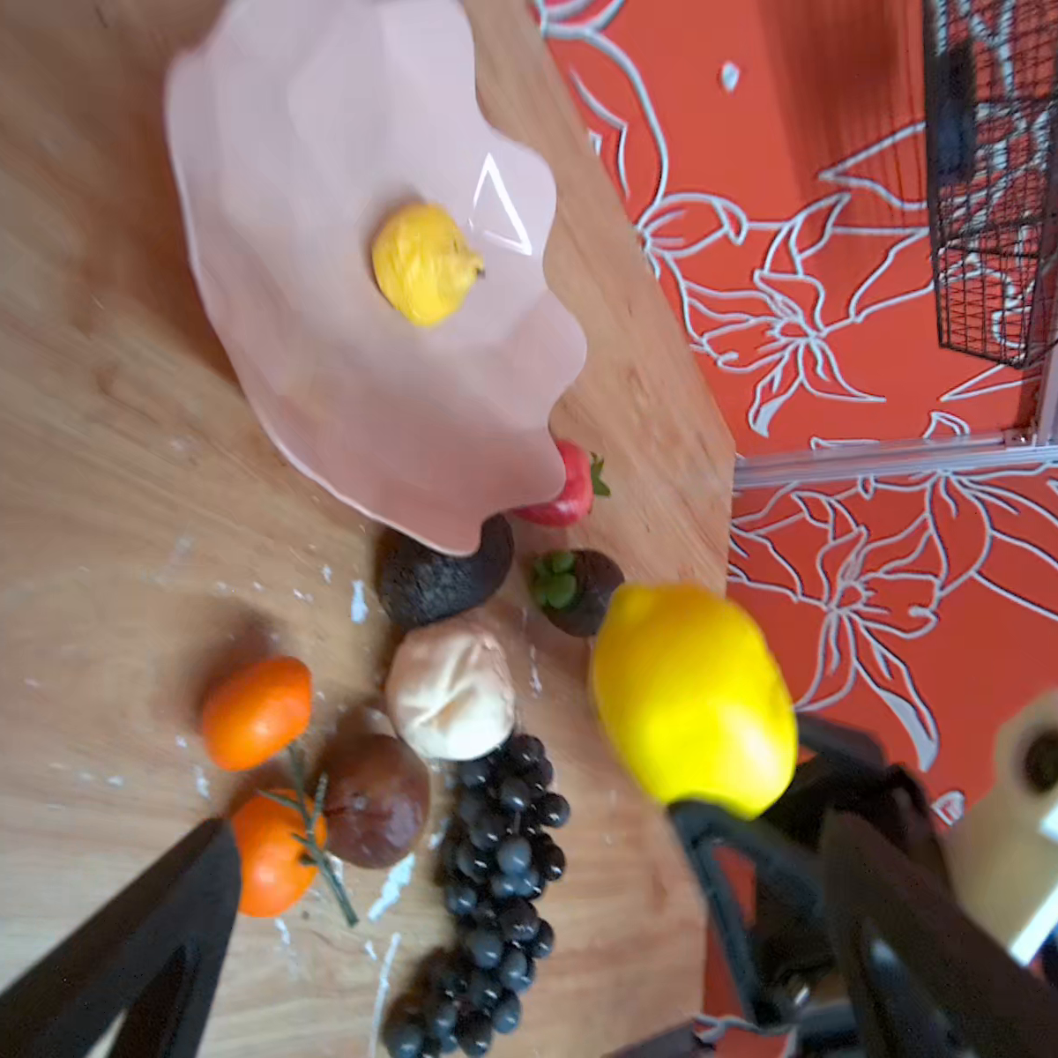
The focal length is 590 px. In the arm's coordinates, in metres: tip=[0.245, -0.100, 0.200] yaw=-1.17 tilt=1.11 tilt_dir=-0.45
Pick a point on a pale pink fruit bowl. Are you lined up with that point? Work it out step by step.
Pale pink fruit bowl: pixel (328, 122)
Where the gripper would land if lowered vertically: (56, 726)
Error right in the picture ~ 0.071 m
Error up in the picture ~ 0.248 m
Picture right, in the arm's axes = (cos(yaw), sin(yaw)) = (cos(-1.17), sin(-1.17)) = (0.390, -0.921)
Picture up, in the arm's axes = (-sin(yaw), cos(yaw)) = (0.921, 0.390)
Move = error right * picture right + error up * picture up = 0.071 * (0.390, -0.921) + 0.248 * (0.921, 0.390) = (0.256, 0.031) m
New position = tip + move = (0.245, -0.100) + (0.256, 0.031) = (0.501, -0.069) m
Distance to move = sqrt(0.256**2 + 0.031**2) = 0.258 m
Lined up (within 0.02 m)? 0.258 >= 0.02, so no
